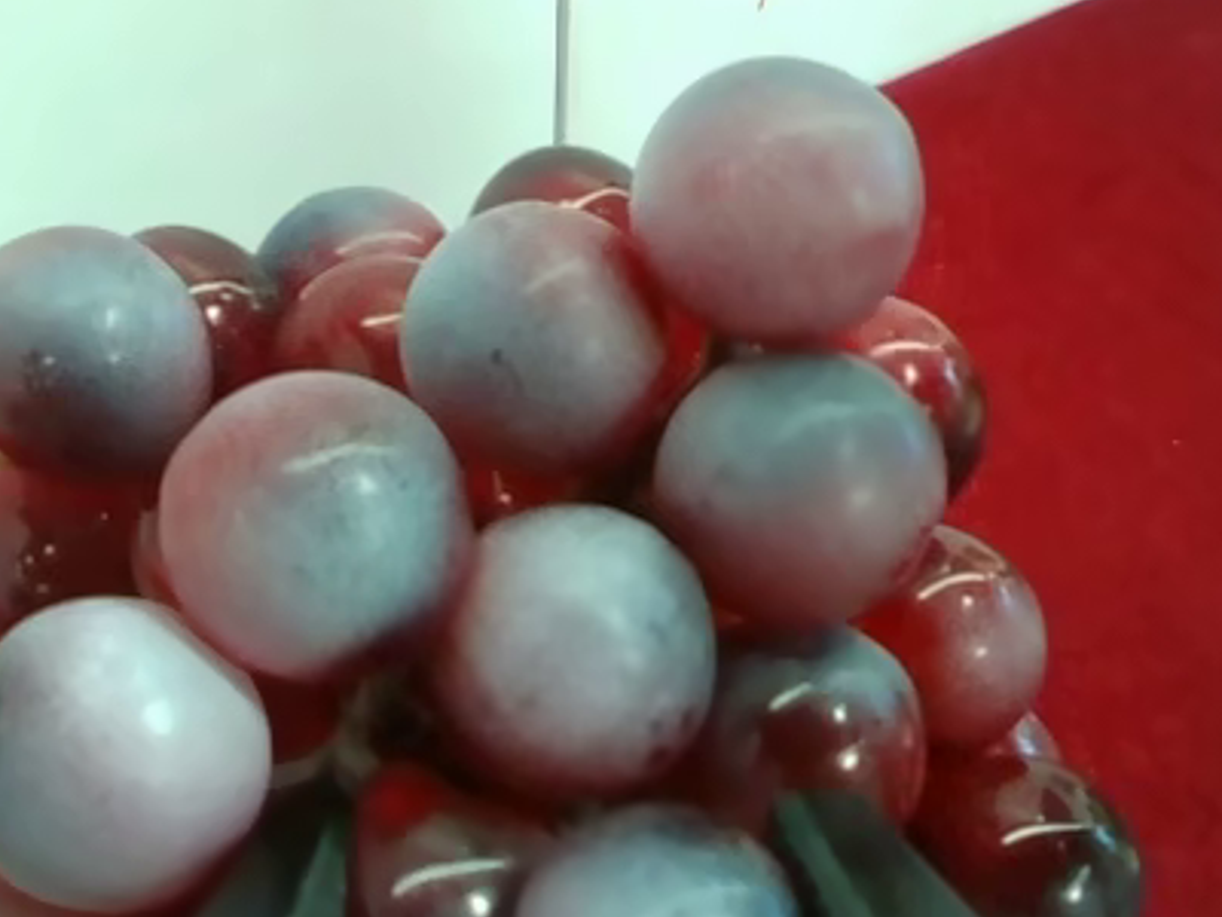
[request] Quick check: one of the grapes wider than 0.03 metres? (yes/no)
[reply] no
